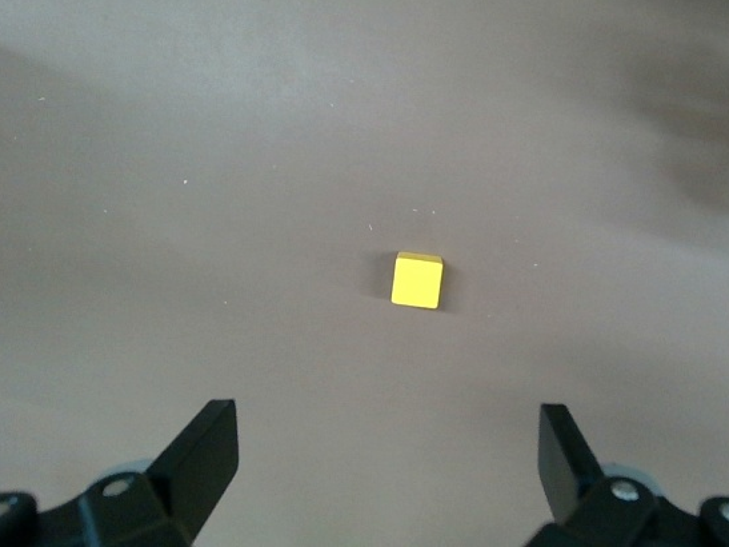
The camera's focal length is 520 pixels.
Q1. Find the left/right offset of the yellow block relative to the tips of the gripper. (in meters) Digits only. Use signs: + is right.
A1. 0.003

Q2. How far is it, along the gripper's heading, from the fingertips to the yellow block? (in meters) Digits only.
A2. 0.370

